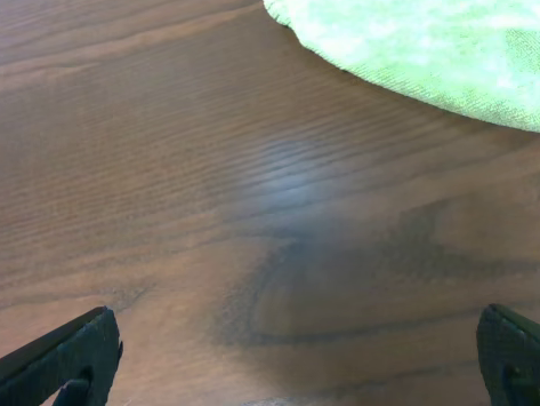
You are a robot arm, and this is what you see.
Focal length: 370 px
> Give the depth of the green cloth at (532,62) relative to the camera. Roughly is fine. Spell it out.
Twenty centimetres.
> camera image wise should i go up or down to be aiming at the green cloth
Up.
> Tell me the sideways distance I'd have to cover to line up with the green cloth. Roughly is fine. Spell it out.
Right thirteen centimetres.
